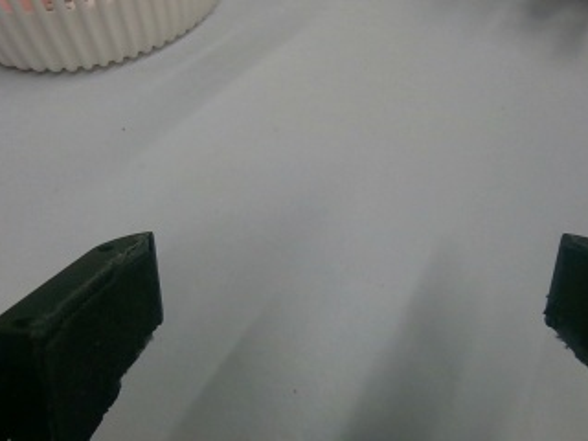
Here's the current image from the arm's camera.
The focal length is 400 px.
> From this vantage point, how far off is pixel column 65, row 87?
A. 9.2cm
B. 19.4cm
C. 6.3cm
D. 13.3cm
B
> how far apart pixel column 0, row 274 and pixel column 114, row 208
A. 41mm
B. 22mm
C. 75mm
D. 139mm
A
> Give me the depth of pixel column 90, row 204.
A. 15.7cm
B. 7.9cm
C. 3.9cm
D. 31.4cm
A
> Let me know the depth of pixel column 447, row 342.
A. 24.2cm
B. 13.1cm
B
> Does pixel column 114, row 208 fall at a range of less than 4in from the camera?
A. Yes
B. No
B
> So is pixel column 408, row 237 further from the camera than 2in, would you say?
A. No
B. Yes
B
